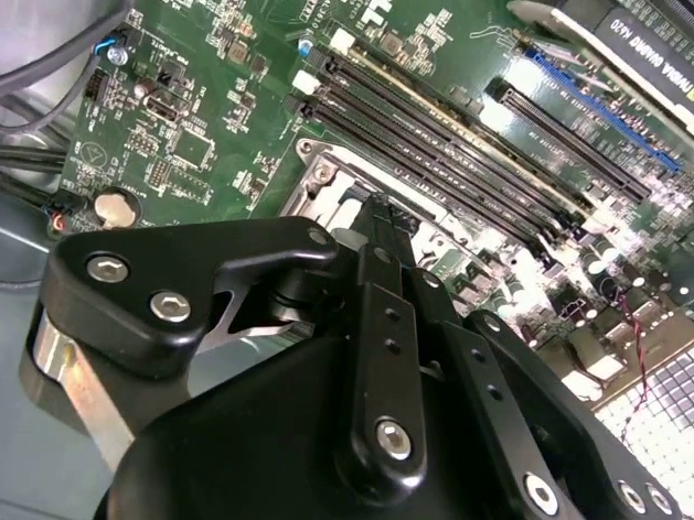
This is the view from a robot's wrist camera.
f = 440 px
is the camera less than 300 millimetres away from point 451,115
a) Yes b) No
a
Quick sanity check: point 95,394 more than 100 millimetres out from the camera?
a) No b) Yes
a
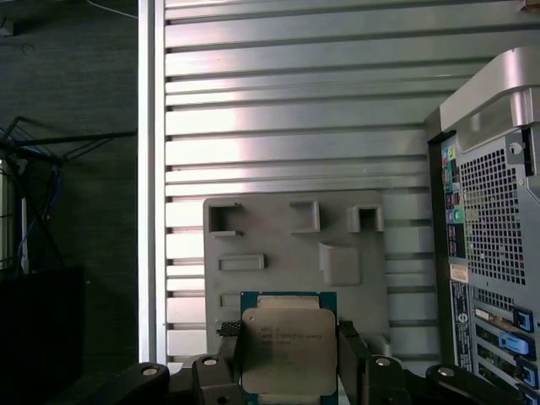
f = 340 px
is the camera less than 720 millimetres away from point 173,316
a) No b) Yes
b
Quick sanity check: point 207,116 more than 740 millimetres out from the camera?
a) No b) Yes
a
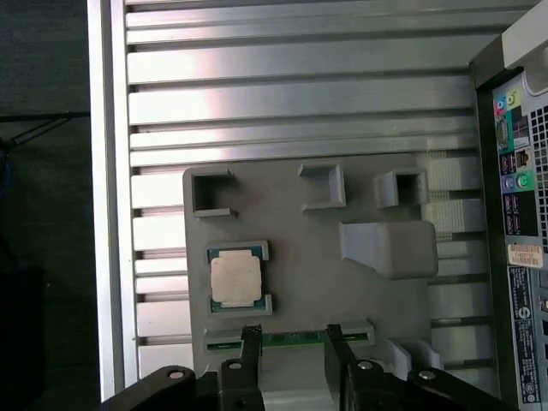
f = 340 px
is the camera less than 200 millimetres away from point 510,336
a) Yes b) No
b
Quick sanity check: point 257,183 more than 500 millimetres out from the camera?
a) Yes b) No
b
